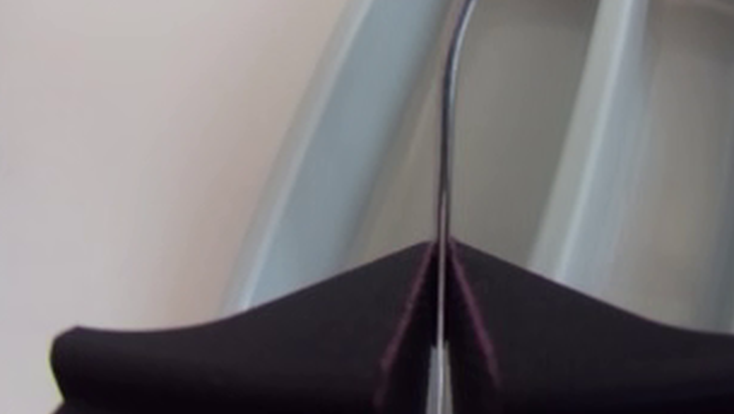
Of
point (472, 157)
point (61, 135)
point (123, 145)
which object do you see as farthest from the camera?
point (61, 135)

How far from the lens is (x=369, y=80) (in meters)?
0.20

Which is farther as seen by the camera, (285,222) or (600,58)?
(285,222)

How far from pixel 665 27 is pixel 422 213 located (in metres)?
0.12

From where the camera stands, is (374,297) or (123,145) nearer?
(374,297)

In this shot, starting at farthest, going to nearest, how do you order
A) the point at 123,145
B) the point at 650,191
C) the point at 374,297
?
1. the point at 123,145
2. the point at 650,191
3. the point at 374,297

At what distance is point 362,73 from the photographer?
196mm

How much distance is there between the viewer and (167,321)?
23.4 cm

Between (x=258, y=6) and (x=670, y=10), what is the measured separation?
0.20 meters

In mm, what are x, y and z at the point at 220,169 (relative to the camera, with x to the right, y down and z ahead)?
(-68, -16, 248)

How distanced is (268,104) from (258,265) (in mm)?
99

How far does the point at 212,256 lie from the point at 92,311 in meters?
0.08

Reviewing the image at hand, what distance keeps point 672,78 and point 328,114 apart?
0.422 ft

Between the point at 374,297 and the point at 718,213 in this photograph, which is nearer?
the point at 374,297

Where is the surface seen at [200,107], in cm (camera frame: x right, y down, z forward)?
(-8.5, -4.8, 26.6)

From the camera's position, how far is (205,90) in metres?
0.27

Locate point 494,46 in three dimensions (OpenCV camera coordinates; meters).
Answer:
(0.052, -0.065, 0.213)

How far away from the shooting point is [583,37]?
0.20 meters

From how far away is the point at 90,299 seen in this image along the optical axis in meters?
0.26

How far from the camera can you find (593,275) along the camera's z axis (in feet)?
0.56

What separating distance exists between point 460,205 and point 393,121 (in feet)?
0.14

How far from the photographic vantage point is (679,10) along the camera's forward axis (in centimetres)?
18.0

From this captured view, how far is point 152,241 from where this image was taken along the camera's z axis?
25.1 centimetres
